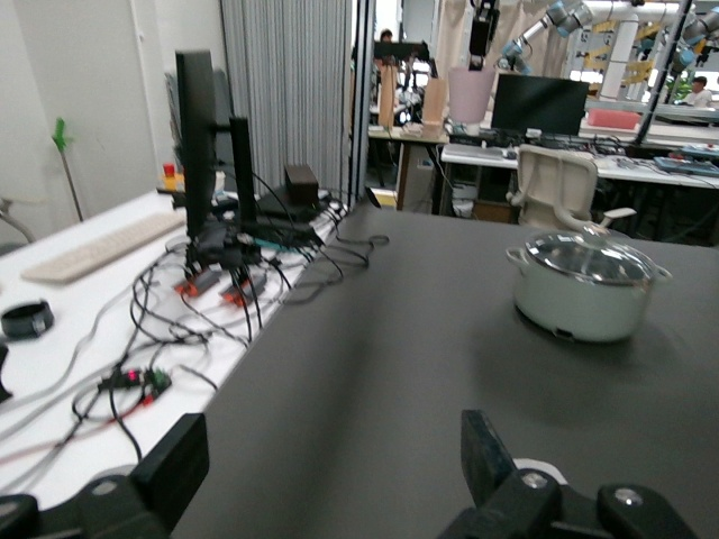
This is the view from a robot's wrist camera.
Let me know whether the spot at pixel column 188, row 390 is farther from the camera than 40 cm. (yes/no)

yes

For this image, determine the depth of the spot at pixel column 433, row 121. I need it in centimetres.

278 cm from the camera.

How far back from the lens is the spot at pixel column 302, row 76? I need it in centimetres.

Its depth is about 242 cm.

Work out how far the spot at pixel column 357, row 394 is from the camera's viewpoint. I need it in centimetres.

It's about 67 cm away.

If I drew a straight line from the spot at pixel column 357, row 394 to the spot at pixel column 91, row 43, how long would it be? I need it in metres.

It's about 2.25 m.

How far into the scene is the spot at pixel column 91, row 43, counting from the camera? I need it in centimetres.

Roughly 203 cm.

